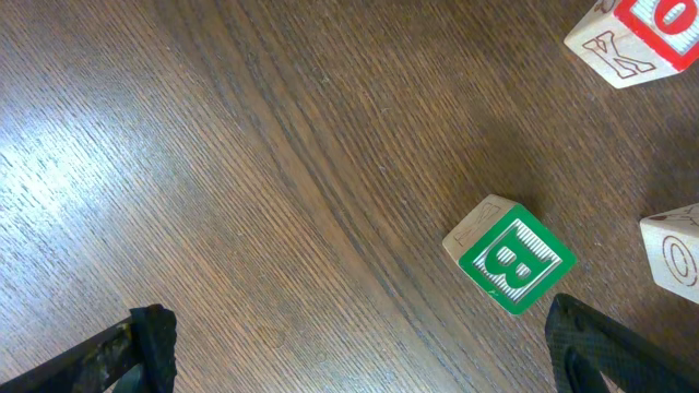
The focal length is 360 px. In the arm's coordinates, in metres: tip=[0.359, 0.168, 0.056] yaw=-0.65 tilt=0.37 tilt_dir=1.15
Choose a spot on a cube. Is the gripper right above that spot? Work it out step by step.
Cube: pixel (668, 228)
Going straight down, the gripper lands at: (365, 244)
Offset right in the image ≈ 0.147 m
Offset up in the image ≈ 0.013 m
Image right, in the arm's axes = (cos(yaw), sin(yaw)) = (cos(-0.65), sin(-0.65)) = (0.796, -0.605)
Image up, in the arm's axes = (-sin(yaw), cos(yaw)) = (0.605, 0.796)
Move = offset right × image right + offset up × image up = 0.147 × (0.796, -0.605) + 0.013 × (0.605, 0.796) = (0.125, -0.079) m
Target = tip + move = (0.359, 0.168) + (0.125, -0.079) = (0.484, 0.089) m
Distance to move = √(0.125² + (-0.079)²) = 0.148 m
Lined up (within 0.02 m)? 0.148 ≥ 0.02, so no
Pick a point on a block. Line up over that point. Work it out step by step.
Block: pixel (504, 247)
Going straight down, the gripper lands at: (365, 244)
Offset right in the image ≈ 0.063 m
Offset up in the image ≈ 0.006 m
Image right, in the arm's axes = (cos(yaw), sin(yaw)) = (cos(-0.65), sin(-0.65)) = (0.796, -0.605)
Image up, in the arm's axes = (-sin(yaw), cos(yaw)) = (0.605, 0.796)
Move = offset right × image right + offset up × image up = 0.063 × (0.796, -0.605) + 0.006 × (0.605, 0.796) = (0.054, -0.033) m
Target = tip + move = (0.359, 0.168) + (0.054, -0.033) = (0.413, 0.135) m
Distance to move = √(0.054² + (-0.033)²) = 0.063 m
Lined up before moving (within 0.02 m)? 0.063 ≥ 0.02, so no
